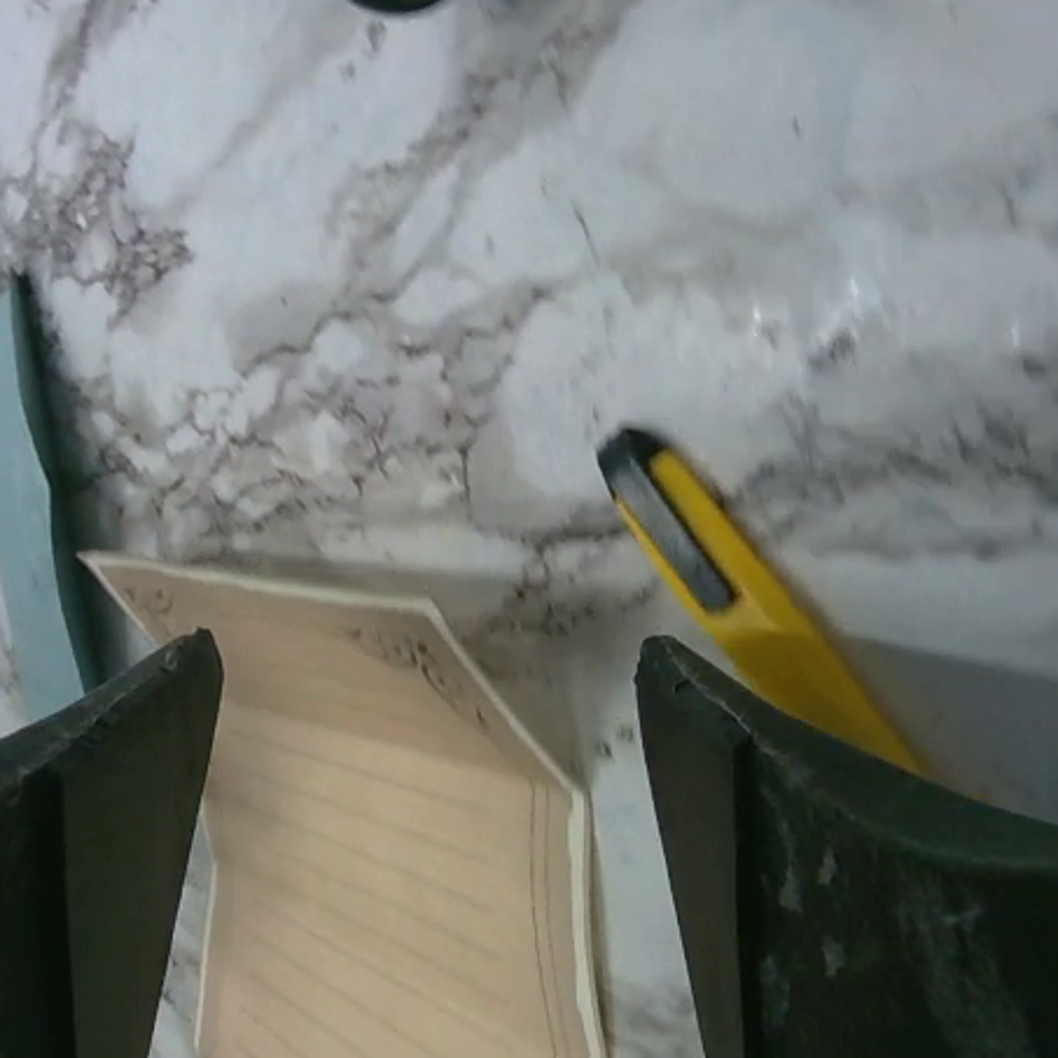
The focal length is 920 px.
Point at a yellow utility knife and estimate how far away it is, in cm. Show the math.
Location: (734, 580)
Edges: (722, 646), (791, 589)
Apparent span = √((791 − 722)² + (646 − 589)²) = 89 px
True span ≈ 1.5 cm
Distance from the camera = focal length × true span ÷ apparent span = 920 × 1.5 ÷ 89 = 15.5 cm
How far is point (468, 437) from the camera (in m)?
0.208
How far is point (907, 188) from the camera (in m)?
0.133
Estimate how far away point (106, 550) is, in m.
0.372
